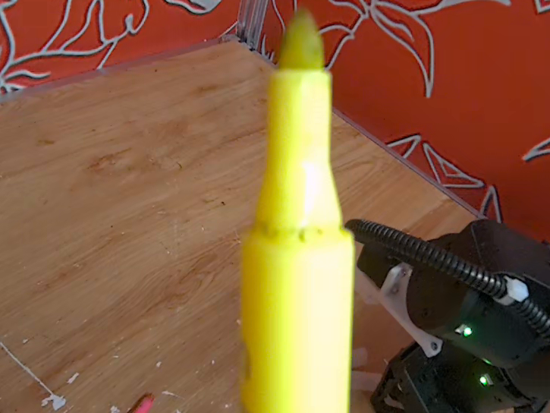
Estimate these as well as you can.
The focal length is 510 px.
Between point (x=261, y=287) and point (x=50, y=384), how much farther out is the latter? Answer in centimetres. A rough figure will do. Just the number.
35
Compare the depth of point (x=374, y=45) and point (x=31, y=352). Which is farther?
point (x=374, y=45)
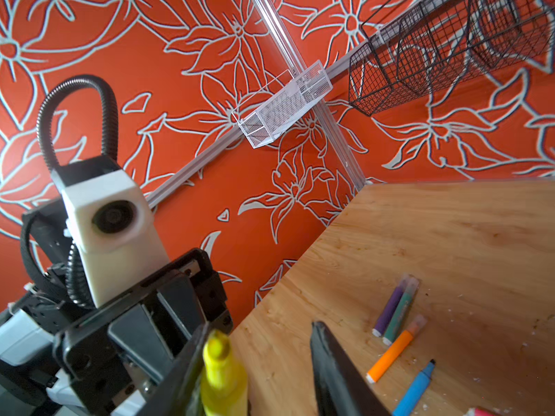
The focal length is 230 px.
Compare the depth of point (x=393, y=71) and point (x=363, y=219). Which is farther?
point (x=363, y=219)
